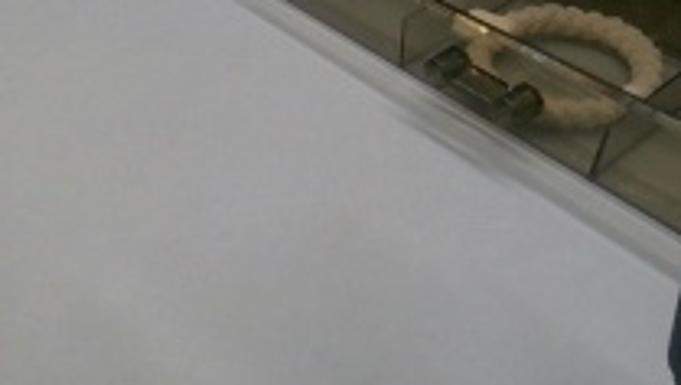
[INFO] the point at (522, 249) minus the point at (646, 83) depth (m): -0.04
